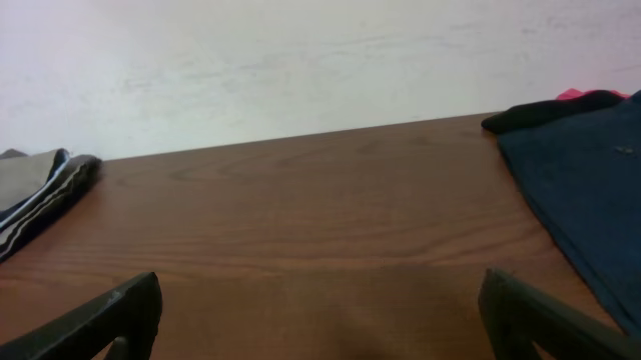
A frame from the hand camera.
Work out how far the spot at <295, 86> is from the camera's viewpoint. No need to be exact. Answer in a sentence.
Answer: The estimated depth of the spot at <295, 86> from the camera is 56 cm.
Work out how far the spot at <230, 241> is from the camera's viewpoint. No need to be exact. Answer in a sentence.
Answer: The estimated depth of the spot at <230, 241> from the camera is 38 cm.
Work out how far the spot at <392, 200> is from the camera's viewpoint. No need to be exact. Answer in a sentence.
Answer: The estimated depth of the spot at <392, 200> from the camera is 40 cm.
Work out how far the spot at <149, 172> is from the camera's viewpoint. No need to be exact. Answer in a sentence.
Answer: The estimated depth of the spot at <149, 172> from the camera is 60 cm.
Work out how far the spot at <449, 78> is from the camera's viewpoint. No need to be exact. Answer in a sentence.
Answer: The estimated depth of the spot at <449, 78> from the camera is 53 cm.
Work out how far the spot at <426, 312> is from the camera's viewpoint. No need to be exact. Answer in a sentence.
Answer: The estimated depth of the spot at <426, 312> from the camera is 26 cm.
